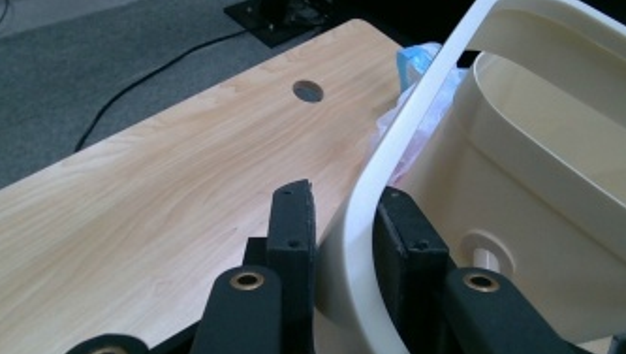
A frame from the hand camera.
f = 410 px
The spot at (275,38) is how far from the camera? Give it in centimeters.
Looks like 174.9 cm.
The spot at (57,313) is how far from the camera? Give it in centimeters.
Looks like 35.4 cm.
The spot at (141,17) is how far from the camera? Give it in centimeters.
Looks like 164.0 cm.
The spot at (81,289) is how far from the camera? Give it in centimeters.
Looks like 37.1 cm.
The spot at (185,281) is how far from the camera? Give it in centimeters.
Looks like 40.3 cm.
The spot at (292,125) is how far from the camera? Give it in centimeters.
Looks like 57.5 cm.
